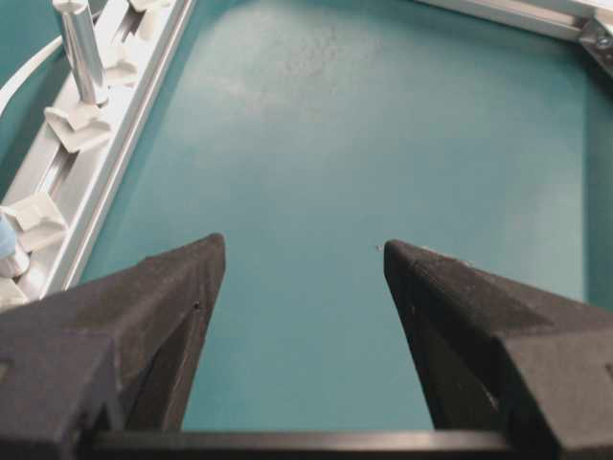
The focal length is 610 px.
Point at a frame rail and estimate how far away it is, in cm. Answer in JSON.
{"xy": [108, 163], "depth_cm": 24.8}
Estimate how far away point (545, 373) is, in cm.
8.7
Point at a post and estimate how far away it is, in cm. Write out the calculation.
Position in the image: (81, 50)
Edge pixels: (67, 54), (97, 46)
Size in pixels = sqrt((97 - 67)**2 + (54 - 46)**2) = 31 px
Physical size ~ 1.1 cm
Distance from the camera = focal length * physical size / size in pixels = 610 * 1.1 / 31 = 21.6 cm
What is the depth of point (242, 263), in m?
0.263
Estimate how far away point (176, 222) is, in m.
0.267
